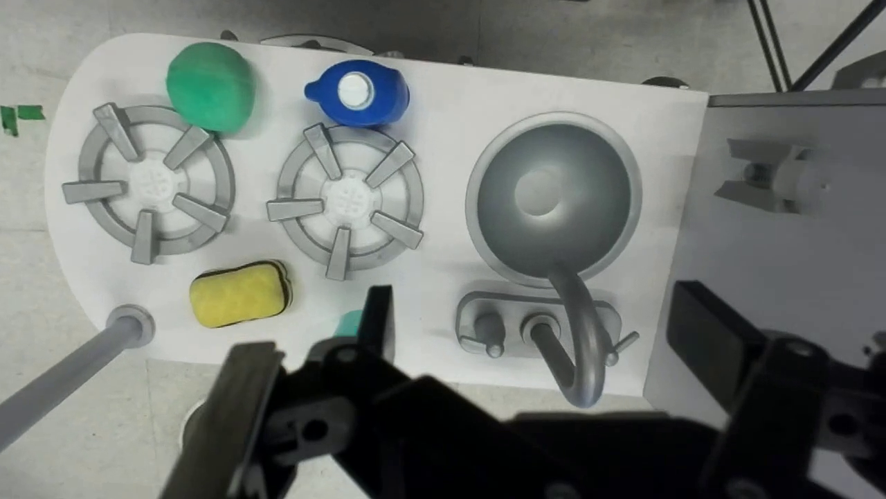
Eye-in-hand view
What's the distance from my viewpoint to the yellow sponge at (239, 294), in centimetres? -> 46.3 centimetres.
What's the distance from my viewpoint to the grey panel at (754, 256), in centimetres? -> 37.2 centimetres.
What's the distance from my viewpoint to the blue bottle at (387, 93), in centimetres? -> 39.0 centimetres.
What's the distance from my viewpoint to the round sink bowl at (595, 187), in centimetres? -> 46.9 centimetres.
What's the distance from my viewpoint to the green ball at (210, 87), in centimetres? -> 41.4 centimetres.
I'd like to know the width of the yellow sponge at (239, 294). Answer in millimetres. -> 50 millimetres.
